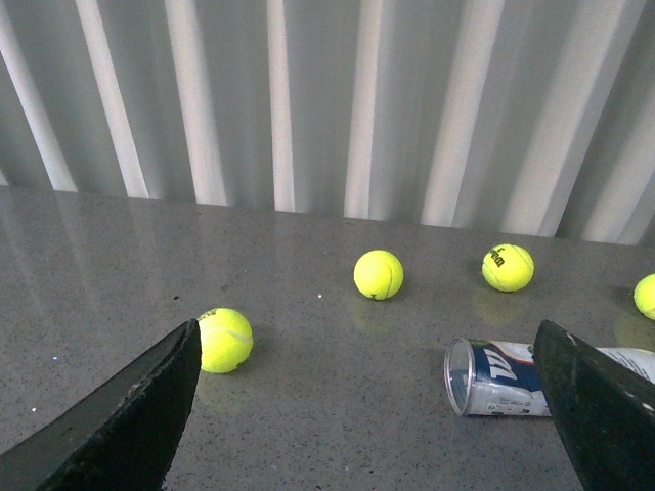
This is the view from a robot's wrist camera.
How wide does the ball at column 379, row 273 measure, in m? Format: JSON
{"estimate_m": 0.065}
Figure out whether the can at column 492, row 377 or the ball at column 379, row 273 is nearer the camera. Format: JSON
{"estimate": "can"}
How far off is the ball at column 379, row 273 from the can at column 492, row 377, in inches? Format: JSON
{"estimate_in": 8.0}
